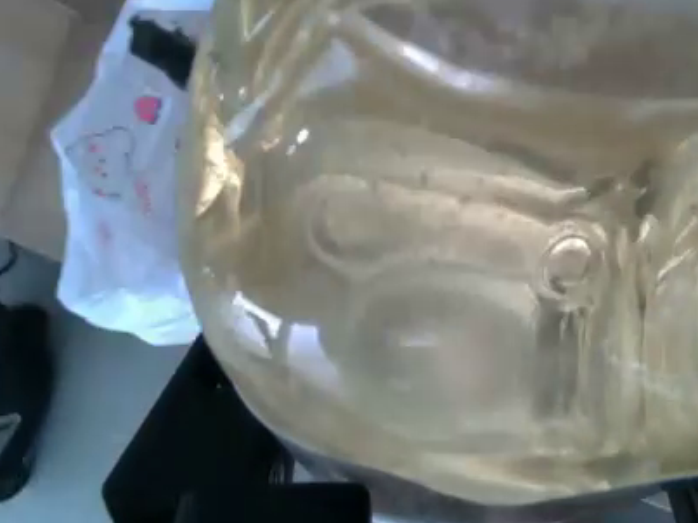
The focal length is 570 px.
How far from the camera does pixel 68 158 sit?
511mm

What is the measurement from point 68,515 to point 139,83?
163.8cm

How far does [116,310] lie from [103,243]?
0.070 m

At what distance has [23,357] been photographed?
6.215 ft

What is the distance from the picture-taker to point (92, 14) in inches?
31.54

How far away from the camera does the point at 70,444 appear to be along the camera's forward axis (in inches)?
70.91

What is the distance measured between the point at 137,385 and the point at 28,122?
3.266 ft

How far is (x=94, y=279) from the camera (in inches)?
19.46

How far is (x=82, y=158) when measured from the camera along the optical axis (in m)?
0.514

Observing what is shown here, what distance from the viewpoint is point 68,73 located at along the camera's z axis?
80.5cm

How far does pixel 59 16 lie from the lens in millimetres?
822

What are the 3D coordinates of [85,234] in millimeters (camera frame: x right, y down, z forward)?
(-219, -23, 496)

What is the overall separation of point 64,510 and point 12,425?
0.333 meters

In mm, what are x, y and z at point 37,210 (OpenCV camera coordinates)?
(-401, -67, 769)

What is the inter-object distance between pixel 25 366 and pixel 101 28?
4.786 ft

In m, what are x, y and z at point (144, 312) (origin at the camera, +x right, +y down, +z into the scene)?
(-0.158, 0.039, 0.461)

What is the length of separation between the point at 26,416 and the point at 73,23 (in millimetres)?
1510

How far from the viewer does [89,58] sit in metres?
0.780
